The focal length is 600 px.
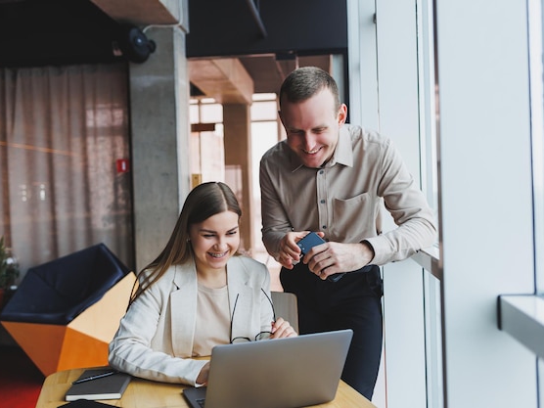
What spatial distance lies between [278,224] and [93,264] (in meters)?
3.39

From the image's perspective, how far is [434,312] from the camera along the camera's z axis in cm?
312

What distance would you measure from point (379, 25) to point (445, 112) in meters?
2.00

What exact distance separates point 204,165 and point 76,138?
1.28 metres

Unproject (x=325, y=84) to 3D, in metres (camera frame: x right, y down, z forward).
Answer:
(0.19, -0.42, 2.15)

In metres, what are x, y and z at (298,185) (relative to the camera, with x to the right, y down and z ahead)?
(0.11, -0.08, 2.51)

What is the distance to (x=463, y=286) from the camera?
5.03 feet

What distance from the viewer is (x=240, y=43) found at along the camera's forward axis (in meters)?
5.79

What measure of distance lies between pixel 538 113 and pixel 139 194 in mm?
4554

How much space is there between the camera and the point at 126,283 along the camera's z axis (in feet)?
17.0

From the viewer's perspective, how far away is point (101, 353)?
15.2ft

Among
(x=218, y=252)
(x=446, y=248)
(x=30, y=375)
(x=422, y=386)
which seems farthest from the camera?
(x=30, y=375)

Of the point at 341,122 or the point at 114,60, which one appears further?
the point at 114,60

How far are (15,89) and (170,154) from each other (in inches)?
68.8

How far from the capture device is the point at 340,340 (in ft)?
4.99

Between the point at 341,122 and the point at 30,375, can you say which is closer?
the point at 341,122

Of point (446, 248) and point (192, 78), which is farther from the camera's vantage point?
point (192, 78)

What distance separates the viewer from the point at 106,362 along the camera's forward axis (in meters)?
4.66

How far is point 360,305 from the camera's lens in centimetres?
240

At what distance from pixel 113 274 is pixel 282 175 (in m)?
3.01

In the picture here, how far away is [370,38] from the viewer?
4012 millimetres

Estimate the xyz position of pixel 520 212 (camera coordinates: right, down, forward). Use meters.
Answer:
(0.62, 0.02, 1.53)

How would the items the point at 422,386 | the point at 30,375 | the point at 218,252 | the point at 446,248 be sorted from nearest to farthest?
the point at 446,248
the point at 218,252
the point at 422,386
the point at 30,375
